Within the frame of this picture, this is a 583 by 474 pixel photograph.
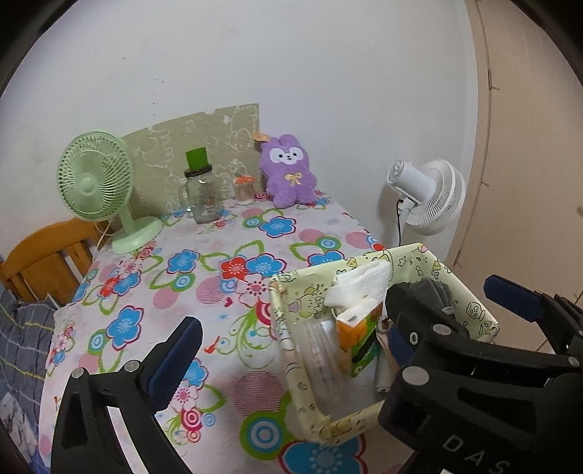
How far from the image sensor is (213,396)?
20.9cm

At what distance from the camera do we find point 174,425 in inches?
6.77

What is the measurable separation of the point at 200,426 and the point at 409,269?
12.52 inches

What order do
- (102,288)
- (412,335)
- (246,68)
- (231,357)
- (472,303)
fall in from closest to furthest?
1. (412,335)
2. (472,303)
3. (231,357)
4. (102,288)
5. (246,68)

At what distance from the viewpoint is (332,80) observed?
53.7 centimetres

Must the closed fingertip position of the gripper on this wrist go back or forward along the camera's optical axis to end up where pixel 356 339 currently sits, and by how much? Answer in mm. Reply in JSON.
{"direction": "forward", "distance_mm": 59}

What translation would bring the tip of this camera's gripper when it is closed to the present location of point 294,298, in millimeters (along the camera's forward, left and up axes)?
(108, -1, -12)

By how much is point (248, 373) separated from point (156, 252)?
0.378 metres

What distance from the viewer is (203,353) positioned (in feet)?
0.841

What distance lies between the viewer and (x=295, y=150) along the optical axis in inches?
22.66

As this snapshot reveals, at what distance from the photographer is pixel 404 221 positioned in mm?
732

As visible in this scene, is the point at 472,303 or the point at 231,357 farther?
the point at 231,357

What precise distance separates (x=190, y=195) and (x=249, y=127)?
269 millimetres

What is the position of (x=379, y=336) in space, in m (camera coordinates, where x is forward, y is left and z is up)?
(0.212, -0.089, -0.085)

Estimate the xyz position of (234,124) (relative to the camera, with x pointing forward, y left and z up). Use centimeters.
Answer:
(55.1, 17.2, 37.5)

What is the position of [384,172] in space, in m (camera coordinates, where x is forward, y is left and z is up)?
(0.779, -0.353, 0.321)

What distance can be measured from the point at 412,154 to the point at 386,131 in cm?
17.0

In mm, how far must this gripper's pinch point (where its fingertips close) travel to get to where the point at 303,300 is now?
114

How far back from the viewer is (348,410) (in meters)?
0.185

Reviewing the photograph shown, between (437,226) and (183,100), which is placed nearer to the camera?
(183,100)

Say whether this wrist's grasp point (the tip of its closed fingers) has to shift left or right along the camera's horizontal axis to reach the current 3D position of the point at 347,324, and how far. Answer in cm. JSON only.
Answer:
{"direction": "right", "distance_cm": 4.8}

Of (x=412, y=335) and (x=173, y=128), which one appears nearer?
(x=412, y=335)

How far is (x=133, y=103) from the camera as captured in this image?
402mm

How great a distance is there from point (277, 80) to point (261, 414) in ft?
2.436

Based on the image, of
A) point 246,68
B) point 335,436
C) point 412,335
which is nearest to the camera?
point 412,335

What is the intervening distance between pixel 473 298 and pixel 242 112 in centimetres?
66.8

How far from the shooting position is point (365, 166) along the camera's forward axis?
0.745 meters
